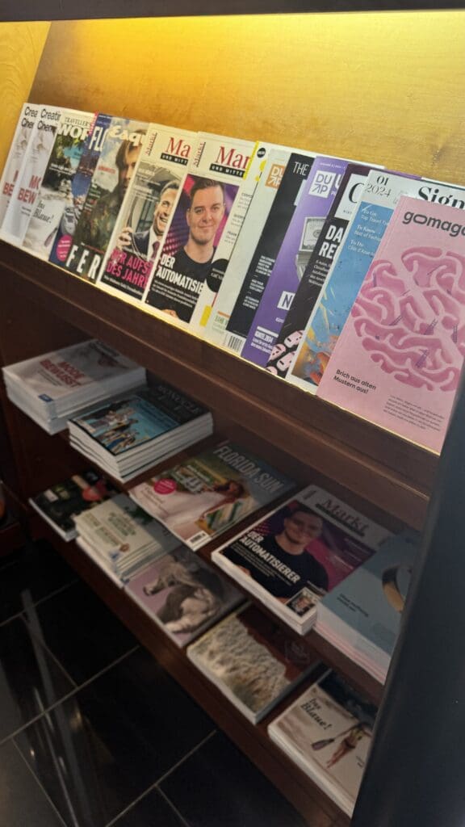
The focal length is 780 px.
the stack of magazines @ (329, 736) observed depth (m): 1.23
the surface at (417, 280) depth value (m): 0.83
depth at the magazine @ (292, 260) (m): 0.94
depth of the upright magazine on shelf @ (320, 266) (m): 0.91
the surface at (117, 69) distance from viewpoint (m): 1.26
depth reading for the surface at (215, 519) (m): 1.30
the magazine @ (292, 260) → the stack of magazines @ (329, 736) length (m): 0.76
